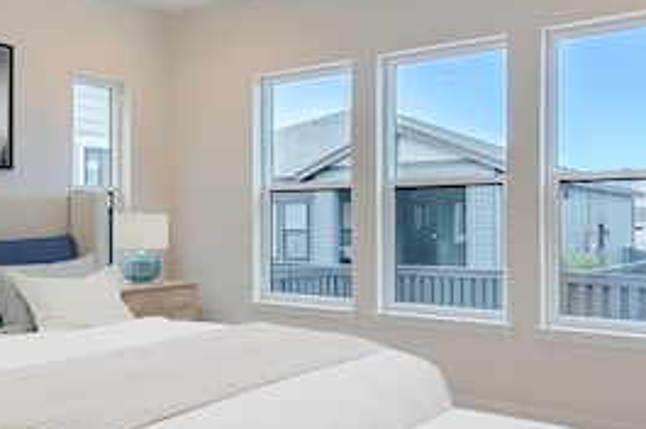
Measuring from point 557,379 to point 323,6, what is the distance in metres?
2.80

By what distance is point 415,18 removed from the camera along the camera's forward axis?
4463 millimetres

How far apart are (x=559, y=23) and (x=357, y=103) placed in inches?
51.4

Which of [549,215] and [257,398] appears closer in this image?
[257,398]

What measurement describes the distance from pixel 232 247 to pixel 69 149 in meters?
1.39

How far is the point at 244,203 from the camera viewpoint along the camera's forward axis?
5134 mm

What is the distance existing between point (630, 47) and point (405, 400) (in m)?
2.48

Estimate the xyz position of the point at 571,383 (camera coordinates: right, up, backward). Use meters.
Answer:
(1.34, -0.94, -3.97)

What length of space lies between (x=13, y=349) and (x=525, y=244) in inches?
111

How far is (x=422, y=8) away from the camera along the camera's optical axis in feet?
14.5

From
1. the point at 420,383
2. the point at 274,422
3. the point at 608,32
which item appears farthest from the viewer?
the point at 608,32

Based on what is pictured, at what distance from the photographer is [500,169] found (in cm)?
428

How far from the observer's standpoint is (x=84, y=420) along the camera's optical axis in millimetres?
1785

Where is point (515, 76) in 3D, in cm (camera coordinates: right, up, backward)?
(107, 78, -416)

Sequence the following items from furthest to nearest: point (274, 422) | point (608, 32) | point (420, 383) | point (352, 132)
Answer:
point (352, 132) → point (608, 32) → point (420, 383) → point (274, 422)

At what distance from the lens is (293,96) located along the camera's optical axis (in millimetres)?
5094

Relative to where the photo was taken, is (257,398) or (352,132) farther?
(352,132)

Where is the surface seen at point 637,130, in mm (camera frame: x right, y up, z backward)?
(1640, 441, -3929)

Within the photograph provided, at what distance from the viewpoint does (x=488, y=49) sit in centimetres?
435

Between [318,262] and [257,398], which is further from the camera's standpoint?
[318,262]

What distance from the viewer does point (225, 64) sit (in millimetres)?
5216

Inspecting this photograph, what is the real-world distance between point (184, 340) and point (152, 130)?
2738mm

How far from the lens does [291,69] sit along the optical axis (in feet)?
16.2
